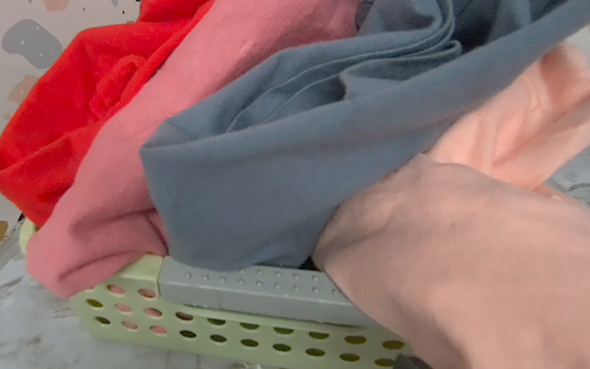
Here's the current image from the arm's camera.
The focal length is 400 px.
Compared with the pale green perforated plastic basket seen at (247, 335), is the spot at pixel (102, 143) closer to the camera? True or false?
true

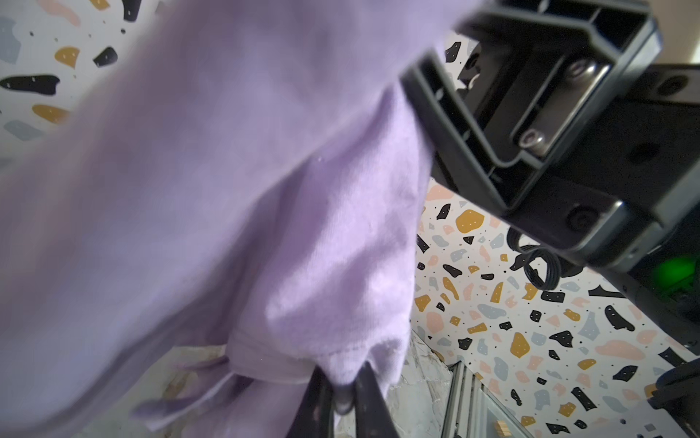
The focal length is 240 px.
Compared with the spot at pixel (70, 98), is the spot at pixel (373, 352) closer to the camera? True or false?
true

